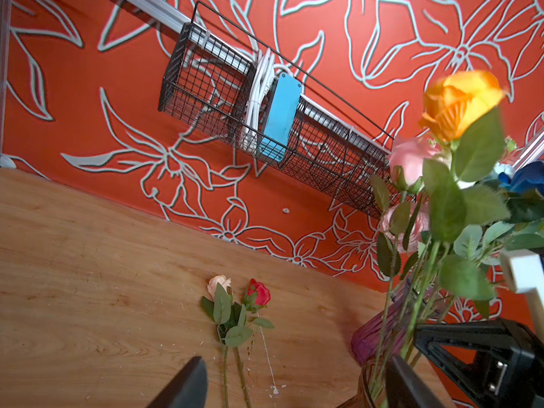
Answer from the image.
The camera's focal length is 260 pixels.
The separation between the fingertips and the stem at (240,365) measures 41.3 cm.
